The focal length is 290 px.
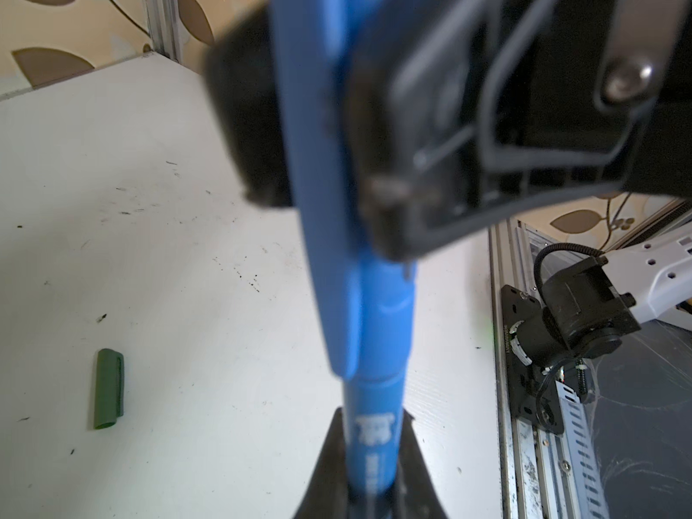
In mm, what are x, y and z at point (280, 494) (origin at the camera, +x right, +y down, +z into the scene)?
(-52, 179, 241)

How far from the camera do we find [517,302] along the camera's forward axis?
1.441ft

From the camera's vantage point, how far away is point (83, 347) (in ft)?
0.878

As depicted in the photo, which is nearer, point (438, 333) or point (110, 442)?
point (110, 442)

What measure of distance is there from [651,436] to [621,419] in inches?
1.99

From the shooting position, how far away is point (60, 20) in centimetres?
45.0

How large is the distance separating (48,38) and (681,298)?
2.730 ft

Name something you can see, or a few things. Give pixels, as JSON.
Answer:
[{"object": "slim blue plastic pen", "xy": [374, 431]}, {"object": "stubby blue tube cap", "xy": [342, 278]}]

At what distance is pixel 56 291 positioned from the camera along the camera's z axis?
288 millimetres

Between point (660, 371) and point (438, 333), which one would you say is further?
point (660, 371)

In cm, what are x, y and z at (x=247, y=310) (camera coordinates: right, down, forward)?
(-10.4, 5.2, 32.3)

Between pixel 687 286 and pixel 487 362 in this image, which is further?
pixel 487 362

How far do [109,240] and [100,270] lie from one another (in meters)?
0.036

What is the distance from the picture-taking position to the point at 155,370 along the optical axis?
10.66 inches

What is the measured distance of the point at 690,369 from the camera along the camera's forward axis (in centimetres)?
47.7

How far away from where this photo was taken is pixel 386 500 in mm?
67

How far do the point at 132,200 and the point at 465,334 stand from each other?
44.8 cm

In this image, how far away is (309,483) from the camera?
0.065 meters
